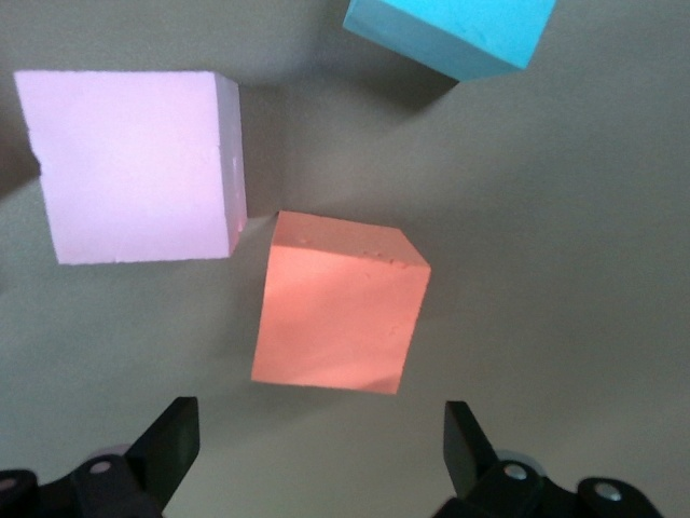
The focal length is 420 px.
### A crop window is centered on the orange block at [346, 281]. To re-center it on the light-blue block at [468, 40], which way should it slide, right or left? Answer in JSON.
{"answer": "right"}

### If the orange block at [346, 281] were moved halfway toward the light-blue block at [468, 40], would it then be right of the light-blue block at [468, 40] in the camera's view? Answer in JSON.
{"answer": "no"}

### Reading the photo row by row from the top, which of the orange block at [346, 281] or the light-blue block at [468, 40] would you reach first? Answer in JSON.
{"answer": "the light-blue block"}

